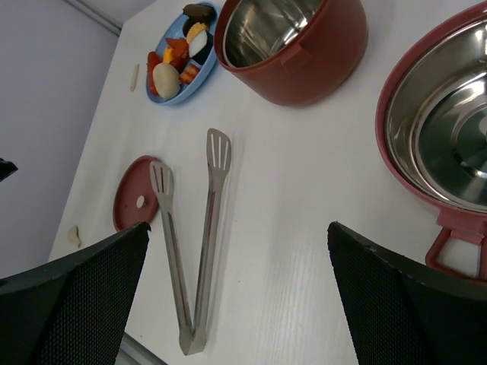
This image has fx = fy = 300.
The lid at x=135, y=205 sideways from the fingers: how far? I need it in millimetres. Left by 183 millimetres.
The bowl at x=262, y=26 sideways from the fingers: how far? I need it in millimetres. Right by 28 millimetres.
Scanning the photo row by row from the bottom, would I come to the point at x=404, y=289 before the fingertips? Yes.
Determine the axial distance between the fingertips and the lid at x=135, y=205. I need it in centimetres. 22.6 centimetres.
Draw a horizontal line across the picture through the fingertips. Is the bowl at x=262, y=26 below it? No.
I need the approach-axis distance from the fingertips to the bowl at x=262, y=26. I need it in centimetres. 30.0 centimetres.
